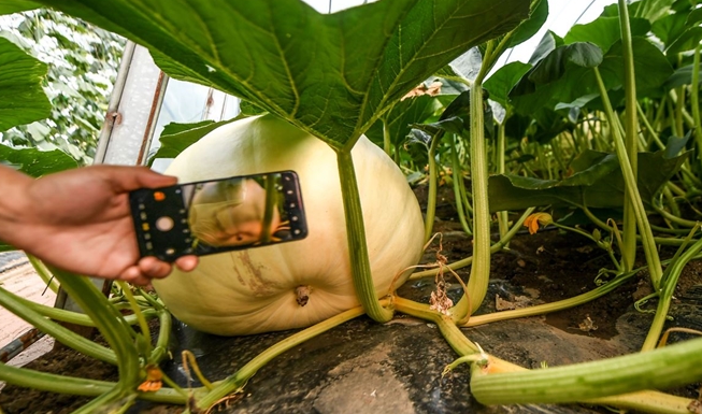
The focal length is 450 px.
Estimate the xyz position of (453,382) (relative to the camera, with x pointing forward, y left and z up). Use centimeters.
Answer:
(49, -11, -19)

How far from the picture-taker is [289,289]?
608mm

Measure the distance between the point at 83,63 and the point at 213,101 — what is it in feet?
2.22

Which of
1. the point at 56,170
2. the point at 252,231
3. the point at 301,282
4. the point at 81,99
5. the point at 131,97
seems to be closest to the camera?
the point at 252,231

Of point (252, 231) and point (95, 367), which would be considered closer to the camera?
point (252, 231)

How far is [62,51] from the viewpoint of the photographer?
198 centimetres

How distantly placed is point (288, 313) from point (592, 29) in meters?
0.95

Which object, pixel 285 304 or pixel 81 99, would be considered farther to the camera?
pixel 81 99

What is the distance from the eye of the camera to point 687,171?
3.63 feet

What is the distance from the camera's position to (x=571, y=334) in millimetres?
614

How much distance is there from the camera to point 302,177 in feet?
1.88

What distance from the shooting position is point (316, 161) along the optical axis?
0.59 meters

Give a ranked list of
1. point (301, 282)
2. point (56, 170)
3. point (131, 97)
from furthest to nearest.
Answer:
point (131, 97) → point (56, 170) → point (301, 282)

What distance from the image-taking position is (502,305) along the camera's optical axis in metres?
0.72

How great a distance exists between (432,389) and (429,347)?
0.30 feet

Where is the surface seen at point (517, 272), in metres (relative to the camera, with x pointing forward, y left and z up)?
(0.87, -0.33, -0.13)

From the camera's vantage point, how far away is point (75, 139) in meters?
2.07

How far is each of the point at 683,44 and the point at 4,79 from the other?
4.14 ft

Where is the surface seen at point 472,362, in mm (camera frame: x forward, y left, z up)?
(465, -126, -162)

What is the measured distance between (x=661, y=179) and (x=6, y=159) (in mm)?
1058

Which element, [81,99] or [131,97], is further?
[81,99]

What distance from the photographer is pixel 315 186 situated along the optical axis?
57 centimetres

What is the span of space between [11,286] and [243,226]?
1.04m
